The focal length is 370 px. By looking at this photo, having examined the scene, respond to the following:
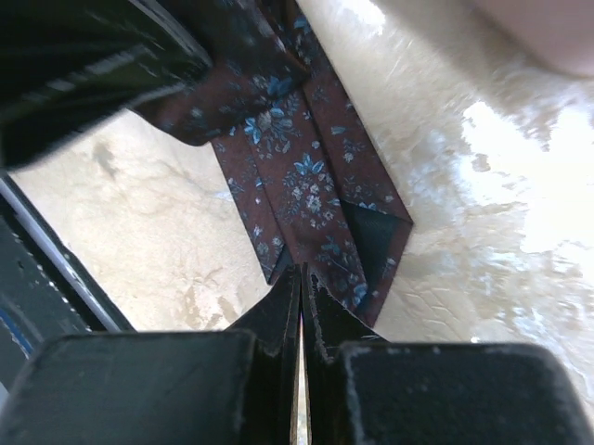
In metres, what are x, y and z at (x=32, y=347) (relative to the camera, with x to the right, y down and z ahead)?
(-0.202, 0.088, 0.267)

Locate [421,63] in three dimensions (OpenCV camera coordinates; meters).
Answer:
(0.049, -0.069, 0.152)

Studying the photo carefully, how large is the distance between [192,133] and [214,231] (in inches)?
2.33

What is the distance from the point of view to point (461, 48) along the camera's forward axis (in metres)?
0.146

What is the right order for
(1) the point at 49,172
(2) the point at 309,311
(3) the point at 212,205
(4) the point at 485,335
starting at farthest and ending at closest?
(1) the point at 49,172, (3) the point at 212,205, (4) the point at 485,335, (2) the point at 309,311

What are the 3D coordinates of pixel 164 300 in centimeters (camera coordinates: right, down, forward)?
(-8.6, 4.5, 22.3)

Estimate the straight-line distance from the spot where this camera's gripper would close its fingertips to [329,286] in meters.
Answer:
0.025

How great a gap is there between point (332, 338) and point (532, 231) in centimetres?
11.6

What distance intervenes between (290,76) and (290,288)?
0.290ft

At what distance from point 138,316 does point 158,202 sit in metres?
0.078

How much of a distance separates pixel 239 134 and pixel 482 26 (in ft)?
0.369

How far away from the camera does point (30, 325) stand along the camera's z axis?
26.5 centimetres

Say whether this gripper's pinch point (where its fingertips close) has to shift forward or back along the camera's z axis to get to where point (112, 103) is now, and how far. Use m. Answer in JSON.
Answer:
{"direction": "back", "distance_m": 0.037}

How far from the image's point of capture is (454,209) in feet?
0.519

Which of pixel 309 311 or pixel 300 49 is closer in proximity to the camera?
pixel 309 311

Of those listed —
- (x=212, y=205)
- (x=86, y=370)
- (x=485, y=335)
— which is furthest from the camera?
(x=212, y=205)

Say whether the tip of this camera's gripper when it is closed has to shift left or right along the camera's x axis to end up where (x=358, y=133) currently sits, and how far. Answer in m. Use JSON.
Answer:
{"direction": "right", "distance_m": 0.025}

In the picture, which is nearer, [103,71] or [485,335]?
[103,71]

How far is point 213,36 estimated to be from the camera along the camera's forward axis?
12.3 centimetres

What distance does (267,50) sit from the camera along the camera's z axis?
13.1 cm

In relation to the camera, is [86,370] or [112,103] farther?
[112,103]

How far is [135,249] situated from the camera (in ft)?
0.735

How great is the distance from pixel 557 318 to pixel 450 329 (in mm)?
43

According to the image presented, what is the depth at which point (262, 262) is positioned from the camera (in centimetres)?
18.8

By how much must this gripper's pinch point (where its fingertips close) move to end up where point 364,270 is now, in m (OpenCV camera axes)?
(0.029, 0.001, 0.017)

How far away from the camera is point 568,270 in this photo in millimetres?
147

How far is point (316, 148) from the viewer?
0.165 m
